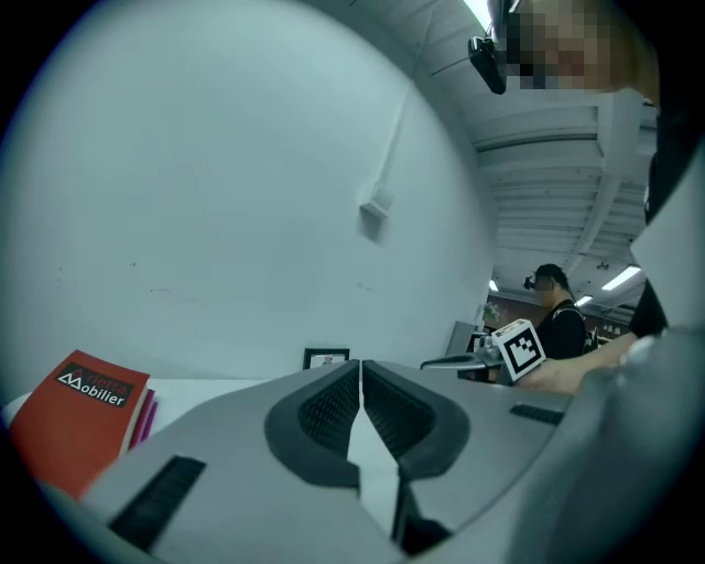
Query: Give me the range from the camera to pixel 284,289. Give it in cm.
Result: 38.6
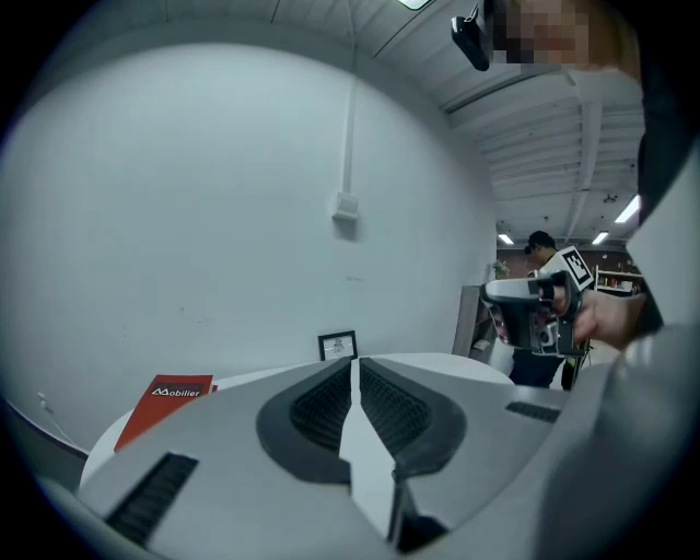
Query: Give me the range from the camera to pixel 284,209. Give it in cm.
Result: 49.6
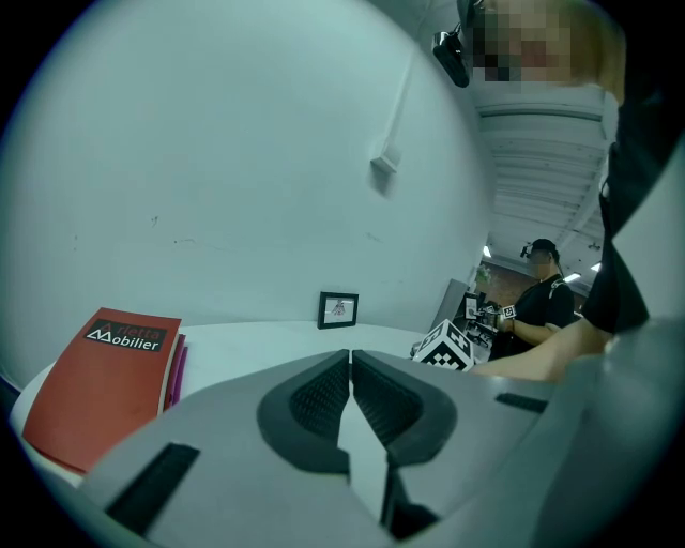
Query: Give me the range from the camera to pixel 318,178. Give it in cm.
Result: 38.2
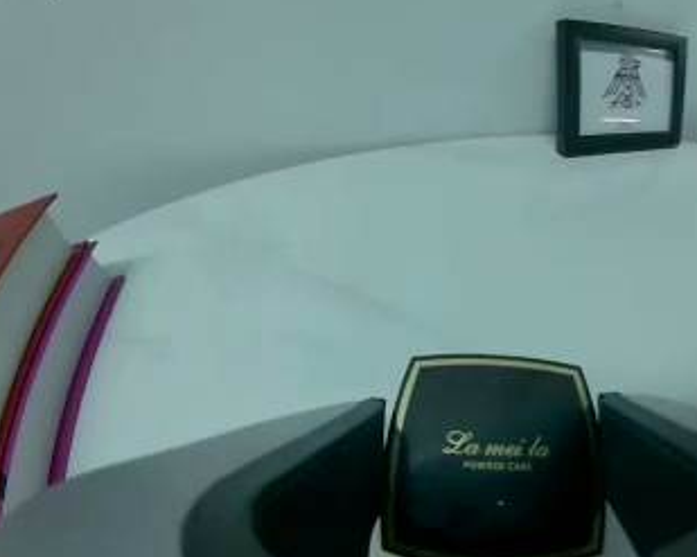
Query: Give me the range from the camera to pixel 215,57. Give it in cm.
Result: 23.1
